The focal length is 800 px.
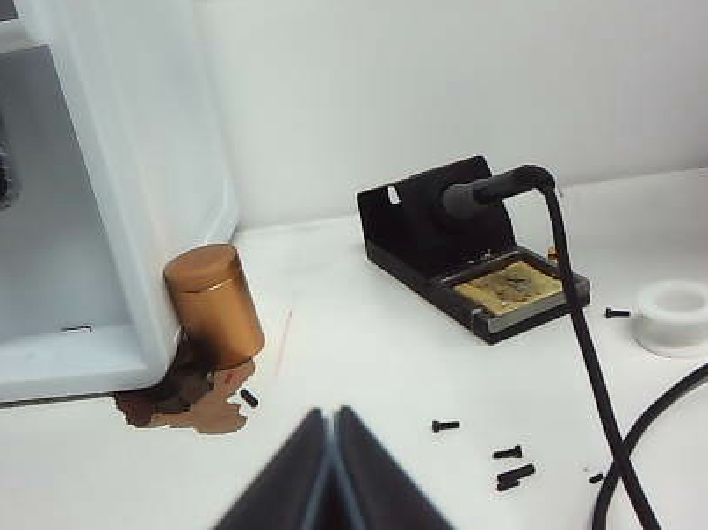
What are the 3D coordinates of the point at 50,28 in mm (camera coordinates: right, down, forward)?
(-153, -119, 391)

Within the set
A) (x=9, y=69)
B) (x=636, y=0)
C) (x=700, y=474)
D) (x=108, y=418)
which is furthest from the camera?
(x=636, y=0)

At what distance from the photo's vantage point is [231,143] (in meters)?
0.666

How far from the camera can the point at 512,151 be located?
0.666 meters

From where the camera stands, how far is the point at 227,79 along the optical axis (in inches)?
25.22

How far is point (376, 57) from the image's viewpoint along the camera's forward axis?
24.85 inches

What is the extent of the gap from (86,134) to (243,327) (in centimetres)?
15.1

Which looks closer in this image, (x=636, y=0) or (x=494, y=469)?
(x=494, y=469)

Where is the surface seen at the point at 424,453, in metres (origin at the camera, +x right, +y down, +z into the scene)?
(0.034, 0.092, 0.401)

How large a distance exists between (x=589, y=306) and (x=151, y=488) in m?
0.277

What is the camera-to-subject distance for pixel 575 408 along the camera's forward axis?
0.418 metres

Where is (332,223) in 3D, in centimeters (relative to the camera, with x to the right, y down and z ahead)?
(-1.8, -3.4, 66.4)

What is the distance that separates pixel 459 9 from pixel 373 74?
83 mm

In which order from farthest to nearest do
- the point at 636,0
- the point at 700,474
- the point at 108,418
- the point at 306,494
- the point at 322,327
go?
the point at 636,0 > the point at 322,327 > the point at 108,418 > the point at 700,474 > the point at 306,494

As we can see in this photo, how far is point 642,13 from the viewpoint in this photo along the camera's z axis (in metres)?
0.612

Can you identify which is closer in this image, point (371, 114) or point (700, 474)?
point (700, 474)

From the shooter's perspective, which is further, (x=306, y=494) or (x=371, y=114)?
(x=371, y=114)

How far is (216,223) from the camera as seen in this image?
1.992ft

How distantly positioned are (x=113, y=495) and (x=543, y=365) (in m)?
0.238

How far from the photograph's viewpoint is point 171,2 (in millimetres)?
559

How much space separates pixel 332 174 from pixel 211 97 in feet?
0.402

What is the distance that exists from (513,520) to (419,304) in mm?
189

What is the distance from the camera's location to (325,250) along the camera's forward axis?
0.621 meters
